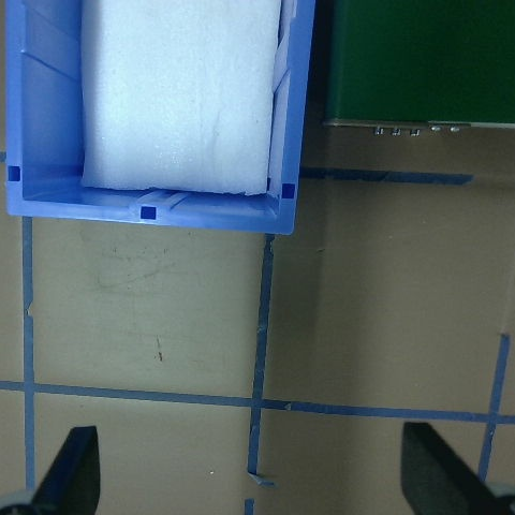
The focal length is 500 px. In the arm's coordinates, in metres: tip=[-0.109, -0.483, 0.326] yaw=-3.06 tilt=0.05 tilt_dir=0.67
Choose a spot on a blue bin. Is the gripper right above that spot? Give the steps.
Blue bin: at (44, 27)
Spot straight below the gripper: (237, 269)
Offset right in the picture ≈ -0.137 m
Offset up in the picture ≈ 0.197 m
Picture right, in the arm's axes = (cos(yaw), sin(yaw)) = (cos(-3.06), sin(-3.06)) = (-0.997, -0.082)
Picture up, in the arm's axes = (-sin(yaw), cos(yaw)) = (0.082, -0.997)
Move = offset right · picture right + offset up · picture up = -0.137 · (-0.997, -0.082) + 0.197 · (0.082, -0.997) = (0.153, -0.185) m
Goal = tip + move = (-0.109, -0.483) + (0.153, -0.185) = (0.044, -0.668) m
Distance to move = √(0.153² + (-0.185)²) = 0.240 m
Lined up (within 0.02 m)? 0.240 ≥ 0.02, so no
